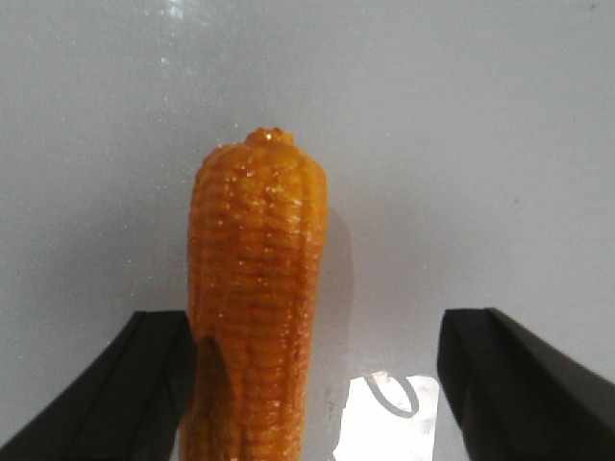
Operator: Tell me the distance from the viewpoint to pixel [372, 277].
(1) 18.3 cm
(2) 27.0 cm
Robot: 1
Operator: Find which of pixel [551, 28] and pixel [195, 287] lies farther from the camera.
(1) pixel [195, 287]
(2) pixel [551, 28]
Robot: 2
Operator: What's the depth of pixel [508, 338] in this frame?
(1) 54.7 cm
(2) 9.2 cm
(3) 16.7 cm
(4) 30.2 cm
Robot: 2
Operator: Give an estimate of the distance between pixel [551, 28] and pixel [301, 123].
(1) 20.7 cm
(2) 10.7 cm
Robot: 2
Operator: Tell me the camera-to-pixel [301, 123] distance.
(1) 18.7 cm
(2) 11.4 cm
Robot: 1
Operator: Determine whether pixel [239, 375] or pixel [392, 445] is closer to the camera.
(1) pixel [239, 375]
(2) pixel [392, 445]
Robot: 1
